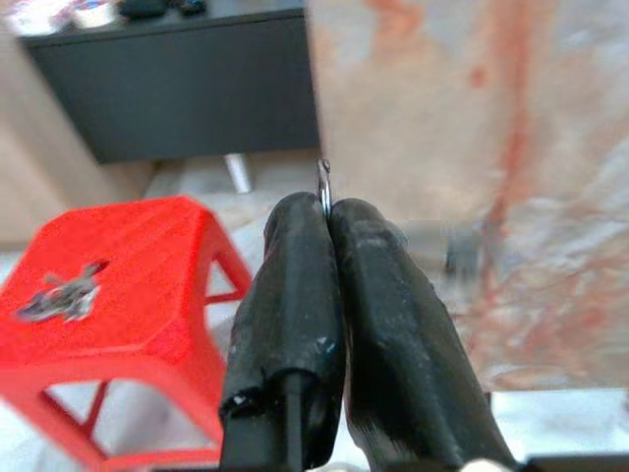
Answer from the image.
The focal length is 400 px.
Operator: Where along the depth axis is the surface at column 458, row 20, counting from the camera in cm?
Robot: 21.6
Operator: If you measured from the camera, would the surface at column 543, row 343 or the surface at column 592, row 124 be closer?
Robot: surface at column 592, row 124
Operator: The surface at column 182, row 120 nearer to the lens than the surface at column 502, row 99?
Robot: no
